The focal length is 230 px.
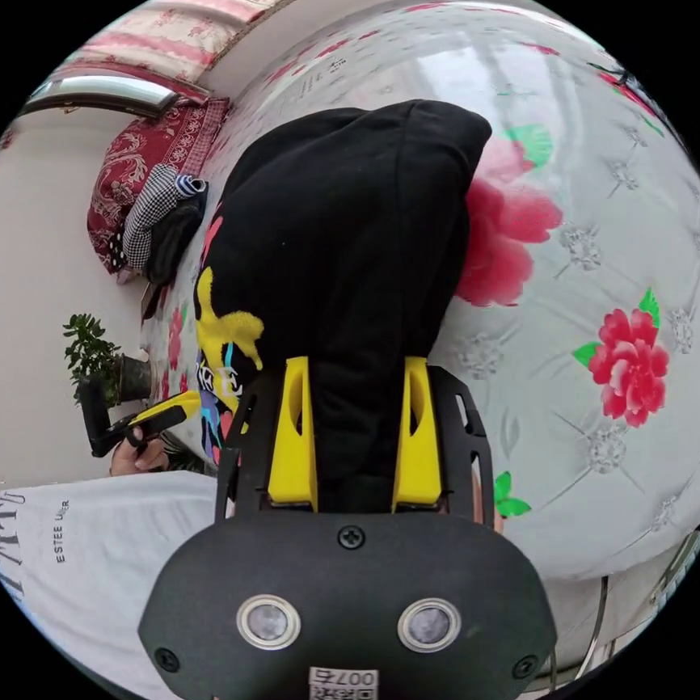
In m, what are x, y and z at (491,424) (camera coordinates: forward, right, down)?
(0.163, 0.119, 0.061)

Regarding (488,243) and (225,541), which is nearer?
(225,541)

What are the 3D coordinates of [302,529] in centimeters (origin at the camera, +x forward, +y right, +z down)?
(4.4, -1.1, 4.3)

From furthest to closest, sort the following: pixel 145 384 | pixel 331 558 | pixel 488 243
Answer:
pixel 145 384
pixel 488 243
pixel 331 558

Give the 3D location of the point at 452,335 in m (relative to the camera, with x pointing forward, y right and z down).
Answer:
(0.191, 0.091, -0.013)

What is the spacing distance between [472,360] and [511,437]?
0.241 ft

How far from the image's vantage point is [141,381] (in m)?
0.87

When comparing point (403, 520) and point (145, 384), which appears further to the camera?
point (145, 384)

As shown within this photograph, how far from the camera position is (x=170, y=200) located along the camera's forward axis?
0.59m

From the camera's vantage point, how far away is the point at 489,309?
17.4 cm

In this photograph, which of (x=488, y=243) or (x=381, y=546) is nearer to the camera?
(x=381, y=546)

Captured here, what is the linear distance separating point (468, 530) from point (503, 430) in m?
0.15

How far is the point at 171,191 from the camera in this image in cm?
56.8

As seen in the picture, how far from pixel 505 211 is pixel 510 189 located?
30mm

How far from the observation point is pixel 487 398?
0.553ft

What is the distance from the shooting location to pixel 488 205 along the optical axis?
173 mm

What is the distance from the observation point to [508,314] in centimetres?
16.4

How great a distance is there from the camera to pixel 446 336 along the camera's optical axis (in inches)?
7.65

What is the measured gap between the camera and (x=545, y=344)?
0.471 ft

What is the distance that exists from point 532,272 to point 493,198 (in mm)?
85

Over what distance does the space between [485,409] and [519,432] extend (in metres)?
0.04

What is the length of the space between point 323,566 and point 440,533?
0.03m

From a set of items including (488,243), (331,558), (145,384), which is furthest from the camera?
(145,384)
